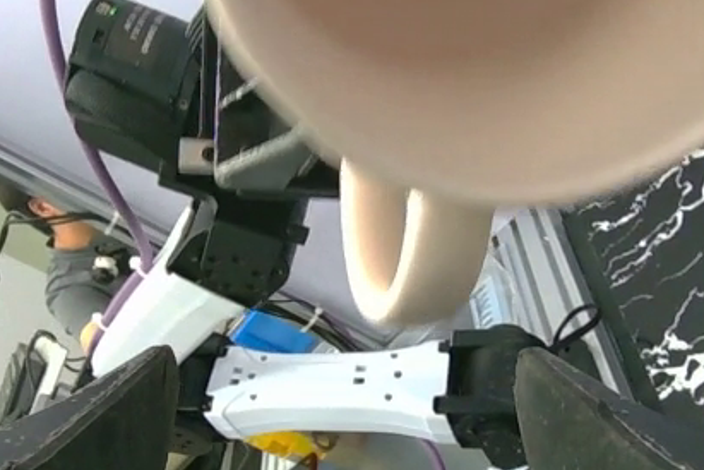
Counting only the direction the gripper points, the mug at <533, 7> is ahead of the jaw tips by 3.2 cm.
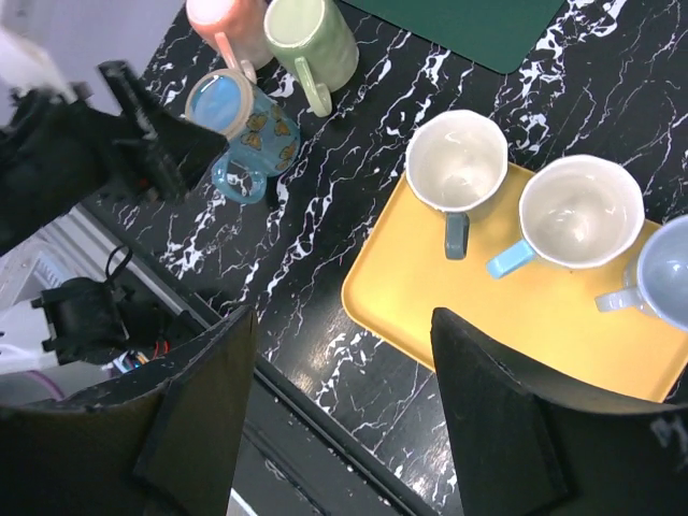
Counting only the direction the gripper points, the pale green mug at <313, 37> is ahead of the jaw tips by 37.1 cm.
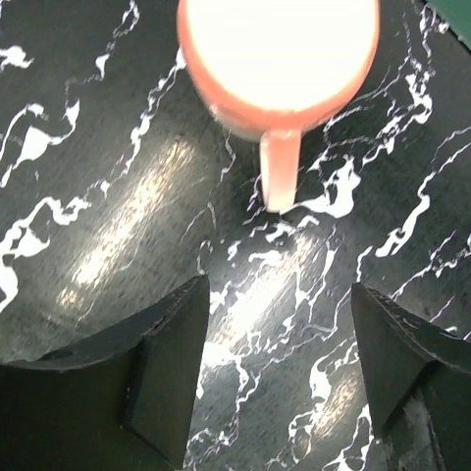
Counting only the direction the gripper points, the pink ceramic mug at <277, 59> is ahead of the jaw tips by 6.7 cm.
